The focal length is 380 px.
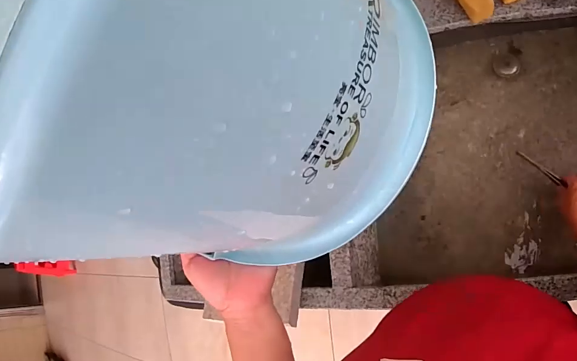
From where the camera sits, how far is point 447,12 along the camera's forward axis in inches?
22.54

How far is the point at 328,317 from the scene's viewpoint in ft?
5.059

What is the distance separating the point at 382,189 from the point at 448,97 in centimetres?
53.9

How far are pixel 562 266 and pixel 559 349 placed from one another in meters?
0.452

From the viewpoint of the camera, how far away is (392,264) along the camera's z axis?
0.724 m

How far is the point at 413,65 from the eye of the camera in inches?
11.28

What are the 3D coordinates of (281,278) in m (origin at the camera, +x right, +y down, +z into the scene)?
(-0.017, 0.181, 0.685)

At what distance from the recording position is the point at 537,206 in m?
0.569

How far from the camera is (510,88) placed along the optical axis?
2.155ft

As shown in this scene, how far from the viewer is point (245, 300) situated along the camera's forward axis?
13.17 inches

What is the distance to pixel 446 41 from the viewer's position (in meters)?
0.721

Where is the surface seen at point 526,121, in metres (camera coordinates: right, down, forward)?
(0.464, -0.129, 0.633)

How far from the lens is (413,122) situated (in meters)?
0.285

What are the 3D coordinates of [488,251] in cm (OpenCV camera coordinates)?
(37.5, 13.2, 62.6)
